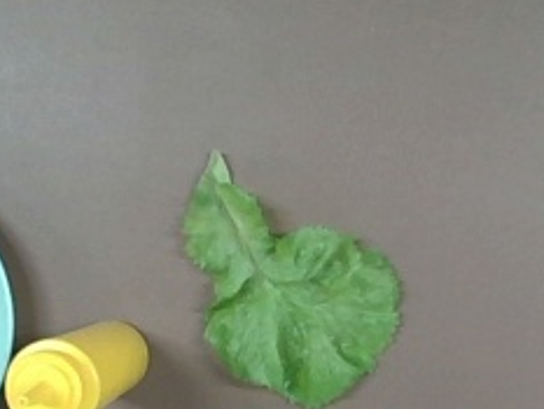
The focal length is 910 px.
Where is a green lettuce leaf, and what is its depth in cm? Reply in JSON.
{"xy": [302, 316], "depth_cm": 57.3}
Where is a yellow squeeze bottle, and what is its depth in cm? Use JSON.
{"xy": [73, 375], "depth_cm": 44.0}
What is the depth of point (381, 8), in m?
0.560
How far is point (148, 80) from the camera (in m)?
0.568
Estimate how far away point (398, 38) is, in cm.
56.2
